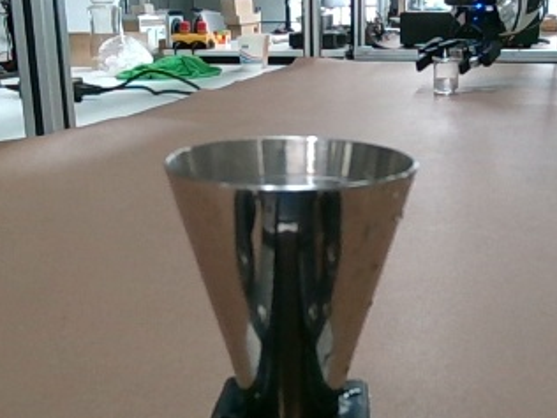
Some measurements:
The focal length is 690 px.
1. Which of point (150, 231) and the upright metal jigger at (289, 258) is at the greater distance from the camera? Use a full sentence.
Comparing point (150, 231) with the upright metal jigger at (289, 258), the object at greater depth is point (150, 231).
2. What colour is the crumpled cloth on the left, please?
The crumpled cloth is green.
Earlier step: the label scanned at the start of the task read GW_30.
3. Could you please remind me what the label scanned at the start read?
It read GW_30.
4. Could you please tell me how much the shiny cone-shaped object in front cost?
Sorry, the photo can't tell me that.
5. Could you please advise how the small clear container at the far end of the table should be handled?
Please grip it gently and keep it upright, as it may be breakable or hold liquid.
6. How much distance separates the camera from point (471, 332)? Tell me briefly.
The camera's distance to point (471, 332) comes out to 309 mm.
